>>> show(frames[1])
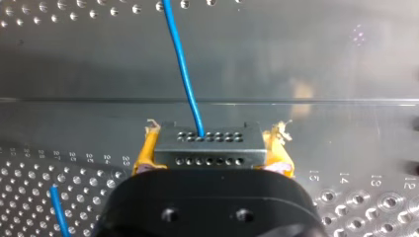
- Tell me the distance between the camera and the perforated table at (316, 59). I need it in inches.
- About 7.7 inches.
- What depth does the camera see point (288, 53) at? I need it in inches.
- Its depth is about 7.8 inches.
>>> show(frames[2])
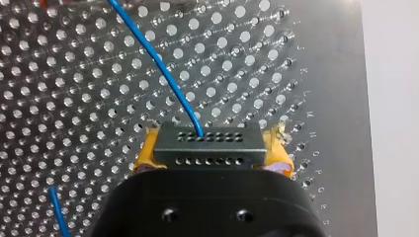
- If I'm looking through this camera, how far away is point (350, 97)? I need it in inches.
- Estimated at 10.3 inches.
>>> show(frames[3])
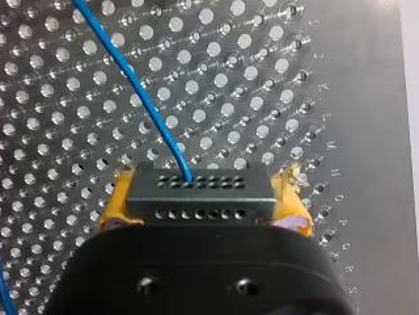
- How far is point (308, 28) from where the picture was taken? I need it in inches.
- Somewhere near 9.7 inches.
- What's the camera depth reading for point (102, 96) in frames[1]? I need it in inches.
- I'd estimate 10.1 inches.
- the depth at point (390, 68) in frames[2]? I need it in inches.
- 10.0 inches, roughly.
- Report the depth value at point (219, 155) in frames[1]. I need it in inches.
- About 4.5 inches from the camera.
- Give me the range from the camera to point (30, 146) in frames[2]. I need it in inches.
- Estimated at 12.5 inches.
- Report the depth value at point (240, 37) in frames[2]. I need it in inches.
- Looks like 10.0 inches.
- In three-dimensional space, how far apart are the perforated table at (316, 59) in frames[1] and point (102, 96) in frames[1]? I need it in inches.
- Approximately 6.9 inches.
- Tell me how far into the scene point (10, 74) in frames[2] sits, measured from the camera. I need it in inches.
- That's 11.4 inches.
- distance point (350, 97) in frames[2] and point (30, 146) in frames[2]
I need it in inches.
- It's about 12.8 inches.
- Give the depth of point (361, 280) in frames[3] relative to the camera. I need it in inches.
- Its depth is about 12.1 inches.
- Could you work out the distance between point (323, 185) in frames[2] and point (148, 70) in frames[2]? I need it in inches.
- Straight line: 8.0 inches.
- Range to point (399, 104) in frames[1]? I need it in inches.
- 7.3 inches from the camera.
